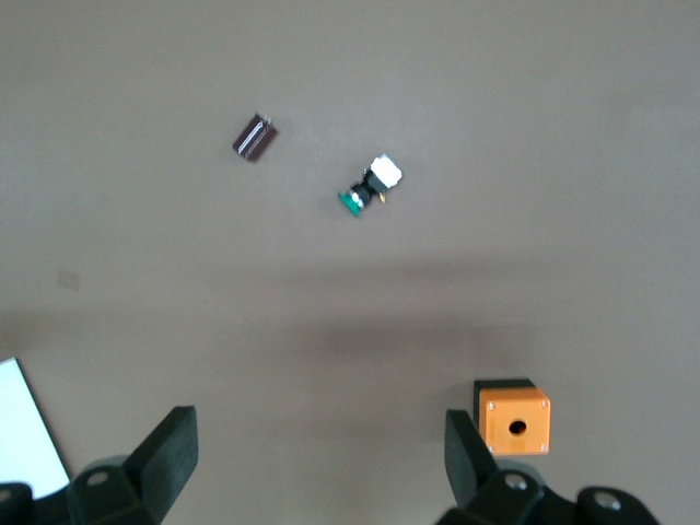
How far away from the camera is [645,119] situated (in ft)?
1.672

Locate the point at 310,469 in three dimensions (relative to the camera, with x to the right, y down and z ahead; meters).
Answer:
(-0.061, 0.293, 0.600)

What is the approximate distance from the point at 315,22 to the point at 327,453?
22.20 inches

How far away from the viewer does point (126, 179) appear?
0.540 meters

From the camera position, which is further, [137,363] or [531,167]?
[137,363]

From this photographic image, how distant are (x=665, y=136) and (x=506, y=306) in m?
0.282

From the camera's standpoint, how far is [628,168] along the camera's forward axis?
52.0 cm

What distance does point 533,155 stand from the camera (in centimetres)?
52.0

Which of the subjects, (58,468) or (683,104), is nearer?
(683,104)

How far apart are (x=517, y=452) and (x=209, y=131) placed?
0.561 meters

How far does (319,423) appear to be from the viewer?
588mm

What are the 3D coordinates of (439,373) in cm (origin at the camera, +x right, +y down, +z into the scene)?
(11.7, 14.8, 57.1)

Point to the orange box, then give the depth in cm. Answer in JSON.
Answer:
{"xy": [513, 416], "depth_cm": 52.7}

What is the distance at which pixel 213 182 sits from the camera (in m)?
0.537

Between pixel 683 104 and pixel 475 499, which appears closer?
pixel 475 499

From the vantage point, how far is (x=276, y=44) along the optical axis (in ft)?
1.665

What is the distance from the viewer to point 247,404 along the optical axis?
0.586 meters

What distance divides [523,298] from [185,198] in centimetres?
45.6
